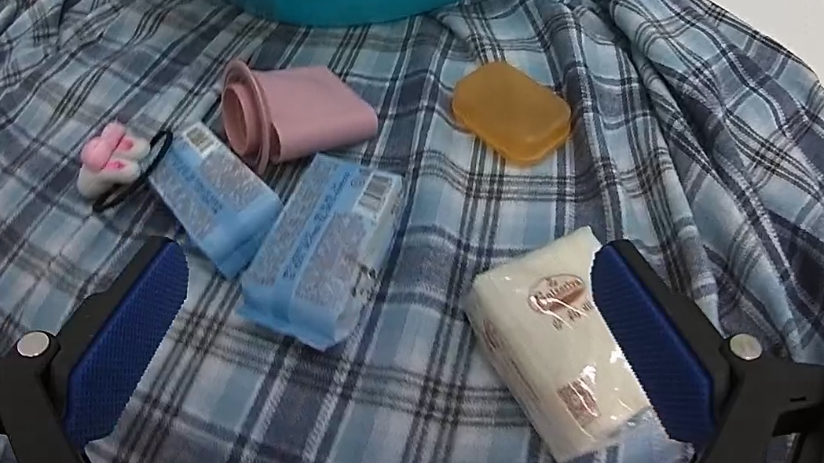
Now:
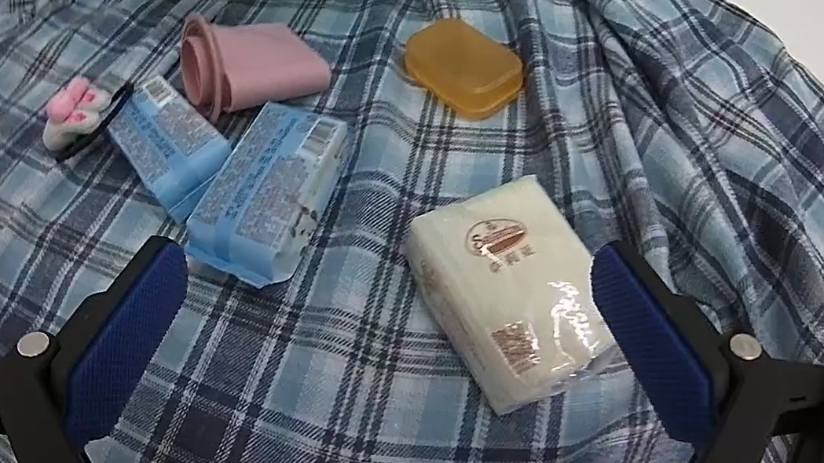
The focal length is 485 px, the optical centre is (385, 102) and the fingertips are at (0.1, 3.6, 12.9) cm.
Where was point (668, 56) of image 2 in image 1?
[711, 97]
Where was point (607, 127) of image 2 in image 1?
[656, 174]
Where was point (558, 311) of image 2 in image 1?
[615, 362]
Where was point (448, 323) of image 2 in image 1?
[512, 380]
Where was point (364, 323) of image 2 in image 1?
[427, 380]
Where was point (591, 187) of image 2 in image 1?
[642, 234]
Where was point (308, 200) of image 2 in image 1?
[367, 258]
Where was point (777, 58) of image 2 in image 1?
[812, 92]
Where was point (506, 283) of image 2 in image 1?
[569, 339]
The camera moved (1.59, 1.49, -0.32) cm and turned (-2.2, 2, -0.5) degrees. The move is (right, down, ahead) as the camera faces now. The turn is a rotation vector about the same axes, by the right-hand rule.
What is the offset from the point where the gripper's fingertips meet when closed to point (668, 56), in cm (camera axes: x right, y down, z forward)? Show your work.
In image 1: (711, 97)
Lens distortion: too large to triangulate
Depth by eye ≈ 21.6 cm
Right of the camera ≈ 14.5 cm
Down from the camera ≈ -2.4 cm
From the fingertips = (right, down, depth) - fingertips = (14.5, -2.4, 21.6) - (0.1, 3.6, 12.9) = (14.4, -6.0, 8.7) cm
Between the fingers? no
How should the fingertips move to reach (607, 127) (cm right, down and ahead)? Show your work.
In image 1: (656, 174)
Lens distortion: too large to triangulate
Depth by eye ≈ 20.3 cm
Right of the camera ≈ 10.1 cm
Down from the camera ≈ 1.1 cm
From the fingertips = (right, down, depth) - fingertips = (10.1, 1.1, 20.3) - (0.1, 3.6, 12.9) = (10.0, -2.5, 7.4) cm
Between the fingers? no
